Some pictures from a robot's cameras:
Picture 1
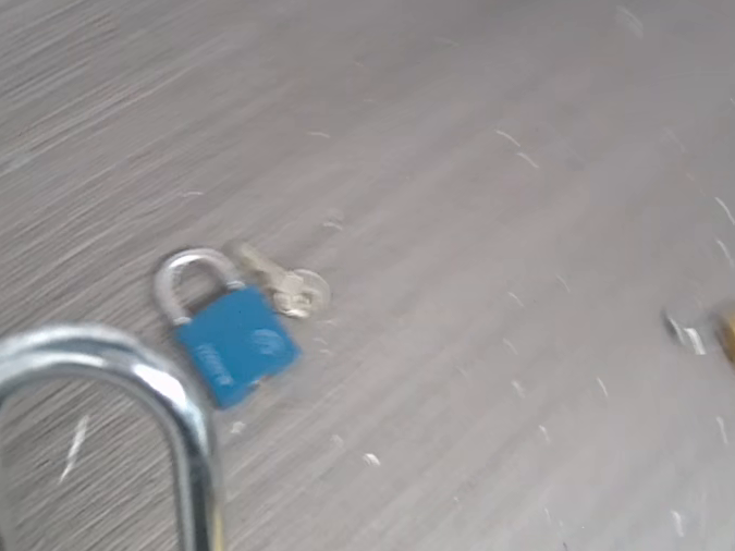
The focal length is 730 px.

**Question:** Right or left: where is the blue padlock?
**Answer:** left

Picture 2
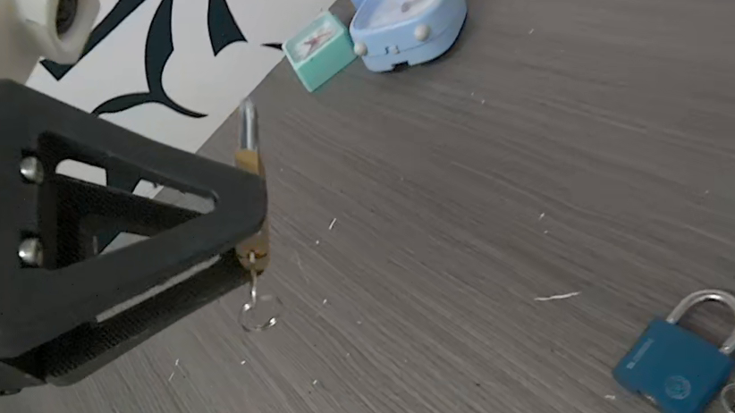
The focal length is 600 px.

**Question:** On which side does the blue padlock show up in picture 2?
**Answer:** right

